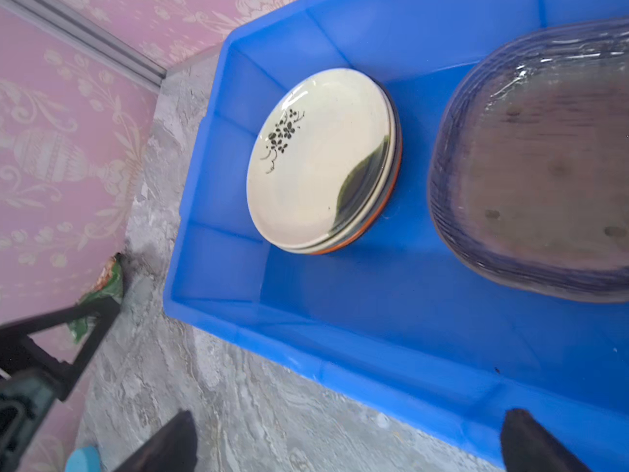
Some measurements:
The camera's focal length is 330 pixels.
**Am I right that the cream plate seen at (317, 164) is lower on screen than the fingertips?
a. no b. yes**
a

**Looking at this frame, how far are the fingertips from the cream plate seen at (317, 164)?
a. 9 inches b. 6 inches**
a

